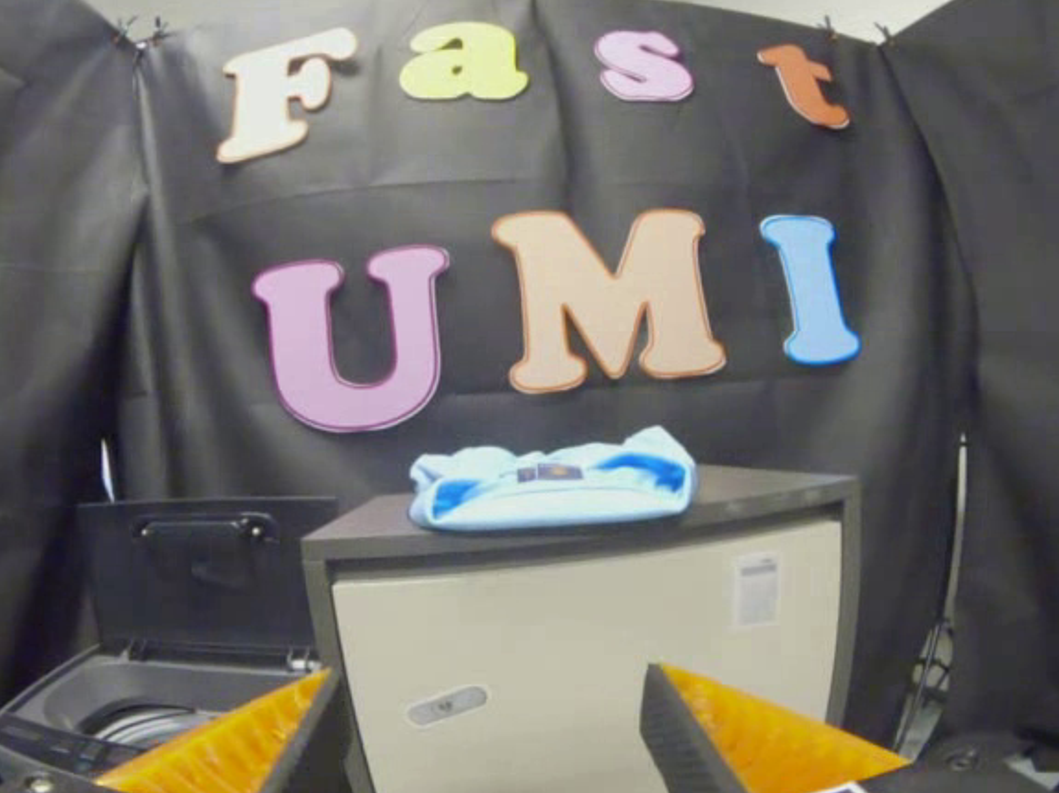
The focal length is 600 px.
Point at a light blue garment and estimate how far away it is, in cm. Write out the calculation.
Location: (588, 484)
Edges: (415, 499), (695, 468)
Size in pixels = √((695 - 415)² + (499 - 468)²) = 282 px
Real size ≈ 17.8 cm
Distance from the camera = focal length · real size / size in pixels = 600 · 17.8 / 282 = 37.9 cm
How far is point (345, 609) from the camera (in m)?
0.348
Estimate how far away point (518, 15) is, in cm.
91.2
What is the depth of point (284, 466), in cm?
89.3
